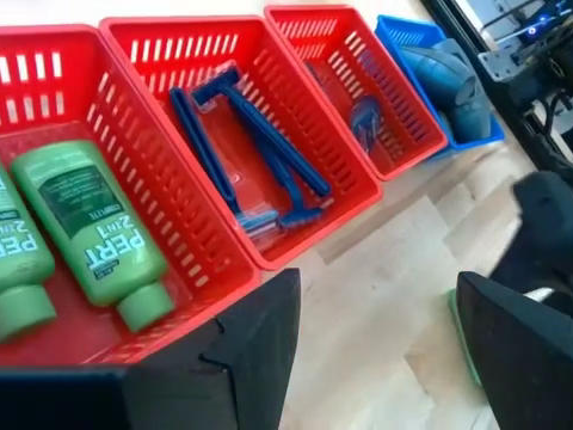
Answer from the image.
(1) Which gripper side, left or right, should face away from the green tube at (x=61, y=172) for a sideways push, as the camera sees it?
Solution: right
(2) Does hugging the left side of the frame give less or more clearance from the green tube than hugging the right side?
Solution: less
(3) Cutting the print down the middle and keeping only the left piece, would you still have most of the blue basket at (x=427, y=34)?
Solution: no
